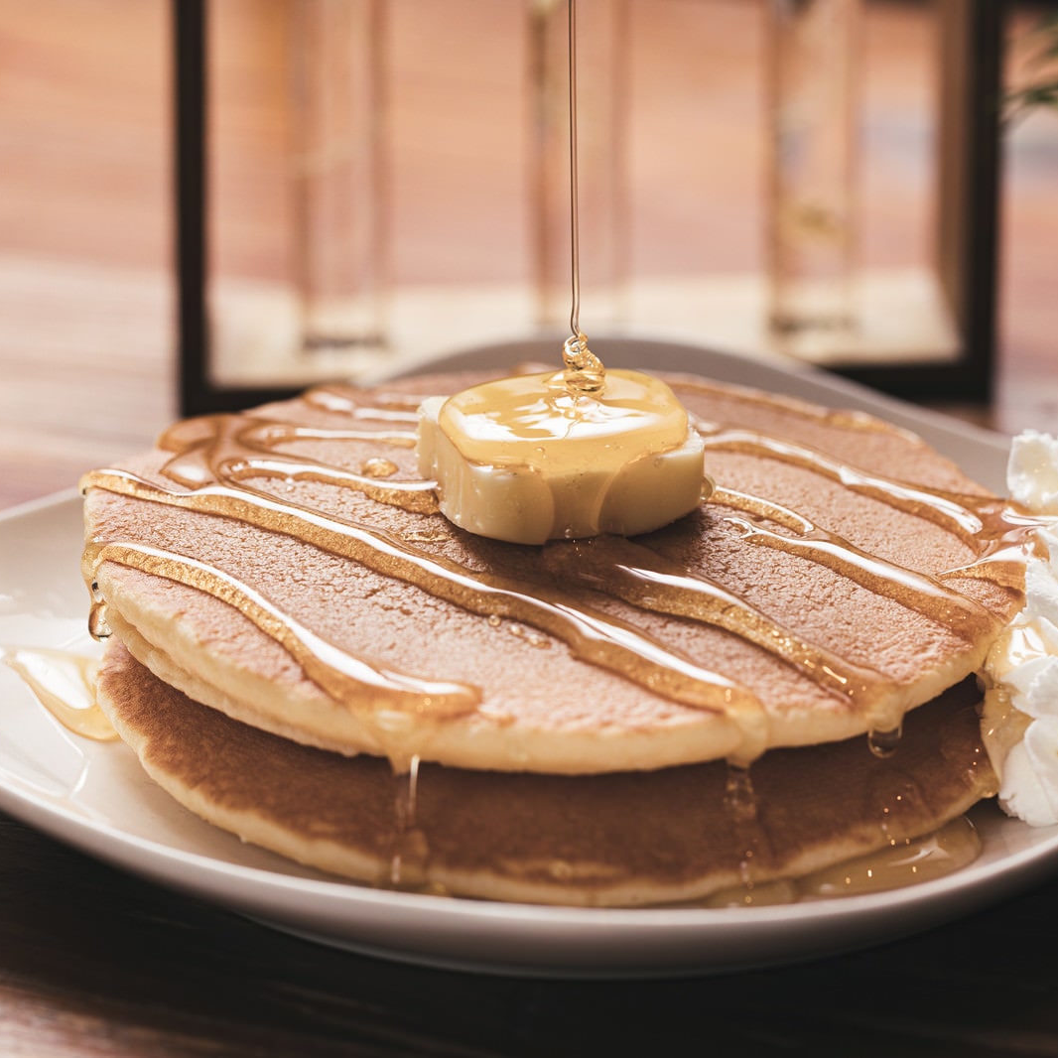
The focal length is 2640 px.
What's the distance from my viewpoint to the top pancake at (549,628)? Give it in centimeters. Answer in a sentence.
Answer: The top pancake at (549,628) sits 40cm from the camera.
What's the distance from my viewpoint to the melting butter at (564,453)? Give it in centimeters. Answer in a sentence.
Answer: The melting butter at (564,453) sits 42cm from the camera.
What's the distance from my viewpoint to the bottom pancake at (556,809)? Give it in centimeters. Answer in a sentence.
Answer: The bottom pancake at (556,809) sits 38cm from the camera.
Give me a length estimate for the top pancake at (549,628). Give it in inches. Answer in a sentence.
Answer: The longest measurement of the top pancake at (549,628) is around 6in.
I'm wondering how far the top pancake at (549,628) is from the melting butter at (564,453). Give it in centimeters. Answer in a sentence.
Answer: Measured in 3D, the distance from the melting butter at (564,453) to the top pancake at (549,628) is 3cm.
